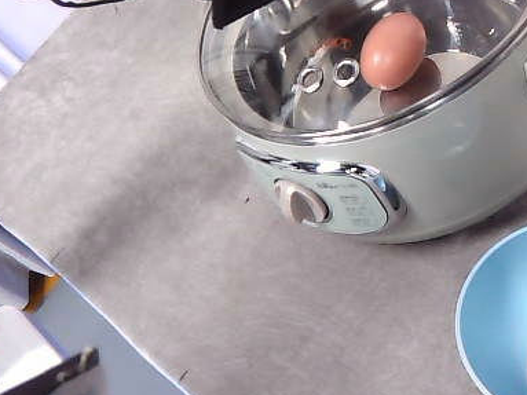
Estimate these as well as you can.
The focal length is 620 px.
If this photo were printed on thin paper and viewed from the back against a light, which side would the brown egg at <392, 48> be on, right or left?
left

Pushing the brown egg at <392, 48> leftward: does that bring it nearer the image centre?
yes

